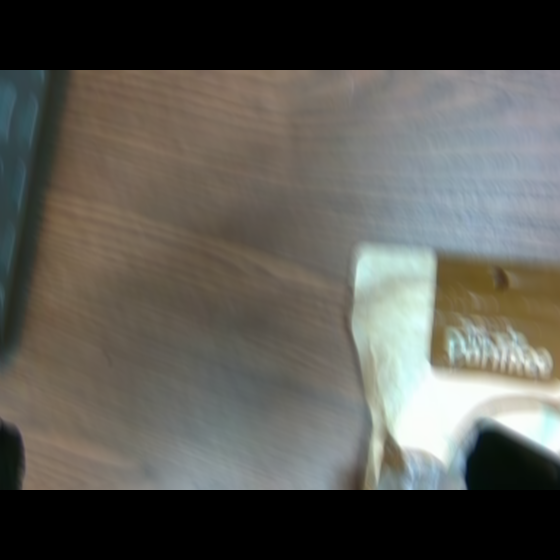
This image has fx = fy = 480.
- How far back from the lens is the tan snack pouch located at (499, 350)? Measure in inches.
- approximately 10 inches
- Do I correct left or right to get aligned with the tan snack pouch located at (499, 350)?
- right
